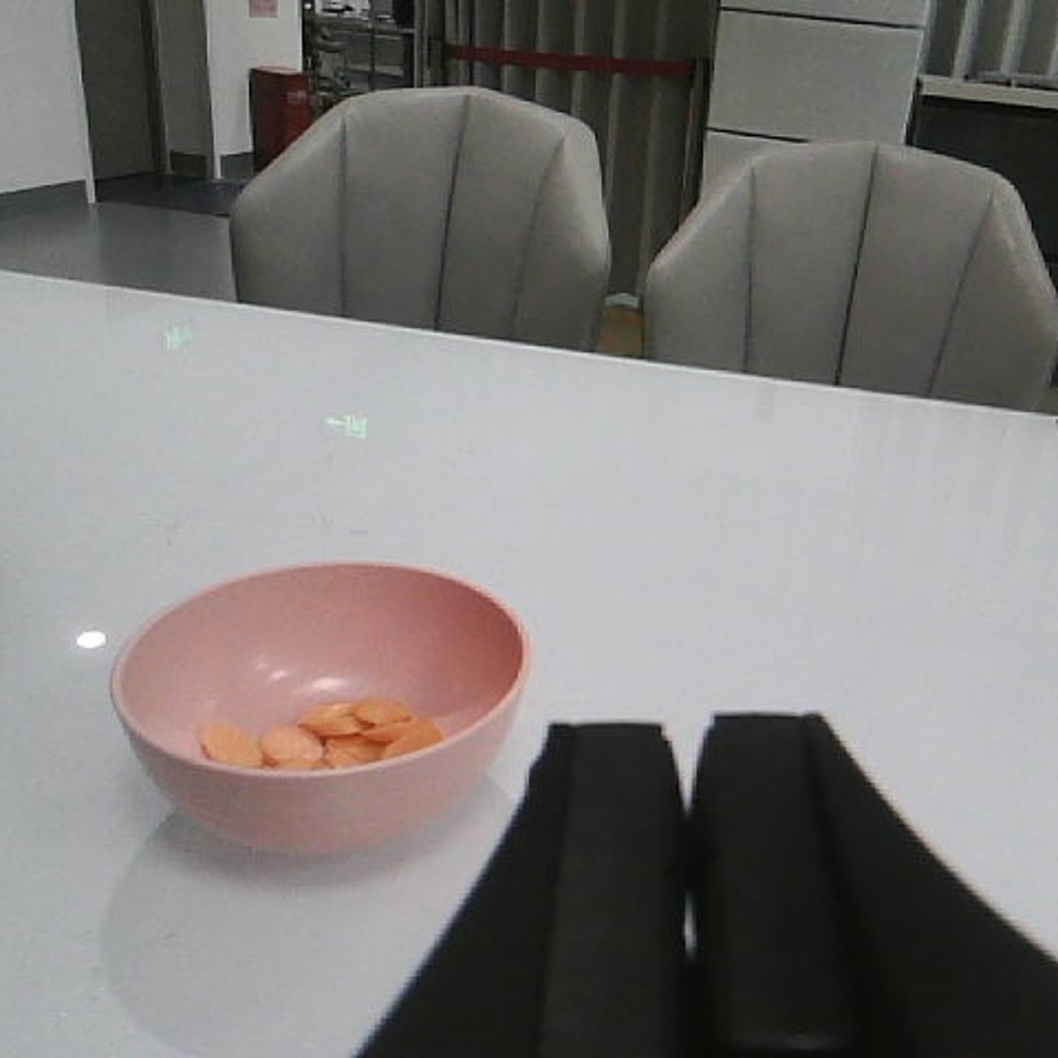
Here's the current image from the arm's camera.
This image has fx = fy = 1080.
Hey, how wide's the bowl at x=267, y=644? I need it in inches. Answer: 4.7 inches
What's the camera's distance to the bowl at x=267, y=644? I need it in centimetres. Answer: 41.9 centimetres
